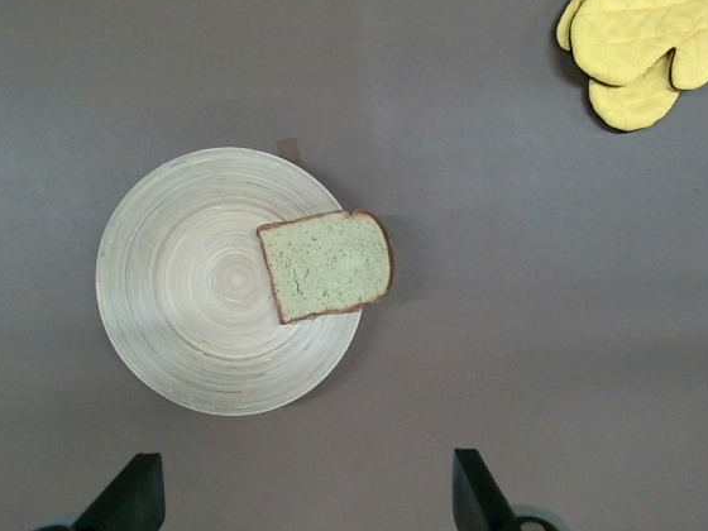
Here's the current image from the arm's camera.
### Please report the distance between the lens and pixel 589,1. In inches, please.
21.1

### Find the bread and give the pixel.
328,264

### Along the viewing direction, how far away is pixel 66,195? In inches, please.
22.3

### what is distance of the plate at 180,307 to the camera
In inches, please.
22.4

